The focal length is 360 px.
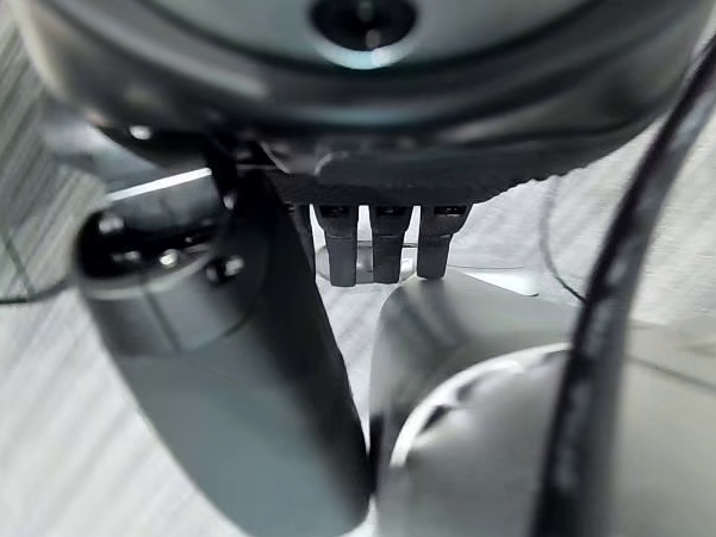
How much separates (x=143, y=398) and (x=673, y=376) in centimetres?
10.6

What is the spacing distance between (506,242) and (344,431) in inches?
23.04

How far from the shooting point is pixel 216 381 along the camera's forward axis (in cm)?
6.5

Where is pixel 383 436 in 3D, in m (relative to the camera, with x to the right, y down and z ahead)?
(0.007, 0.044, 0.093)

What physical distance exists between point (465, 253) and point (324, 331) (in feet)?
1.869

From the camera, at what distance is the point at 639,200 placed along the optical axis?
6.6 cm

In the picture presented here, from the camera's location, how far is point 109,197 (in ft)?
0.191

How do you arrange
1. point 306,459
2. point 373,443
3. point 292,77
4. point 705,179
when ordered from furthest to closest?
point 705,179
point 373,443
point 306,459
point 292,77

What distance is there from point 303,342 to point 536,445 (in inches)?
1.92

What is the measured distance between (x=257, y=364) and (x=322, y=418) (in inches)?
0.88

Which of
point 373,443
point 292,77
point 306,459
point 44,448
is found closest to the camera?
point 292,77

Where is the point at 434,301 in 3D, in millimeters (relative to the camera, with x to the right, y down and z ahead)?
(32, 14, 152)

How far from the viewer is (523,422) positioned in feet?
0.233

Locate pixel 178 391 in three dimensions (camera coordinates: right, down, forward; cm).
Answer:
(-3.3, 2.3, 6.5)

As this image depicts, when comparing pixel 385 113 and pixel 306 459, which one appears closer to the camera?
pixel 385 113

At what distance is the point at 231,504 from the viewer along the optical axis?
0.081 m

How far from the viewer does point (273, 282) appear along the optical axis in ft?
0.210

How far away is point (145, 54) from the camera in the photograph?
1.76 inches

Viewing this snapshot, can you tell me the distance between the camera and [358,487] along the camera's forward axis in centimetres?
9.1

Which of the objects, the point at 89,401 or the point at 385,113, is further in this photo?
the point at 89,401

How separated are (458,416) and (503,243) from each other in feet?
1.880

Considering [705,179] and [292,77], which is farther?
[705,179]

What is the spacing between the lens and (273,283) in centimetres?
6.4
